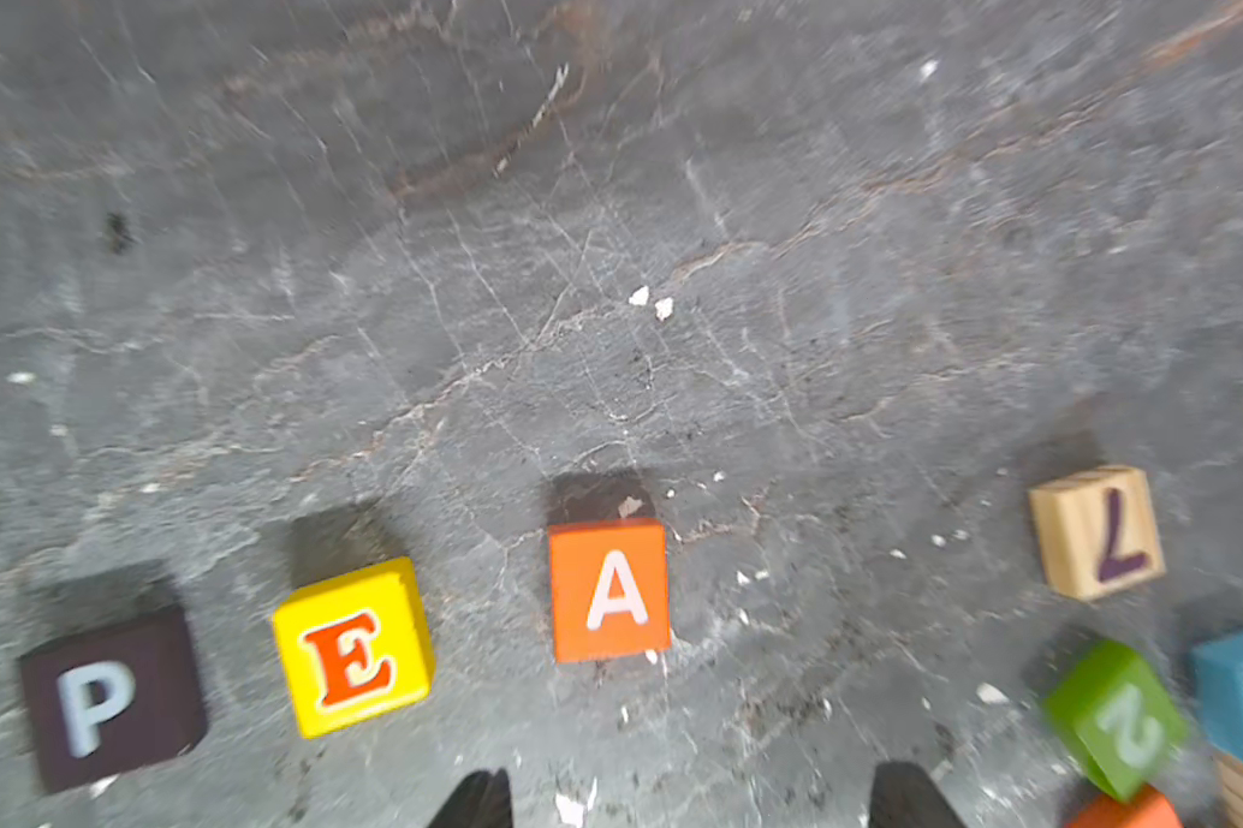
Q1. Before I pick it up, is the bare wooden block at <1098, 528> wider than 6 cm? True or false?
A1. False

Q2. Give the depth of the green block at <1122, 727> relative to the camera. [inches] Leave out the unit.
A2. 9.2

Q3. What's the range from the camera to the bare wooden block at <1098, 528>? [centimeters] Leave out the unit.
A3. 23.6

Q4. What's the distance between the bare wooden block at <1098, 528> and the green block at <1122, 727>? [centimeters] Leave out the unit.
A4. 5.4

